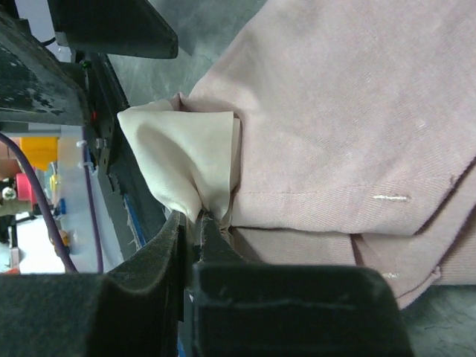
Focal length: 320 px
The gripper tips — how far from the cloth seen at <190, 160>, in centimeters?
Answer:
2.8 cm
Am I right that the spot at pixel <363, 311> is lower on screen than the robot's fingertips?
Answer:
yes
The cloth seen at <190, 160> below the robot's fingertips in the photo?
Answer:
no
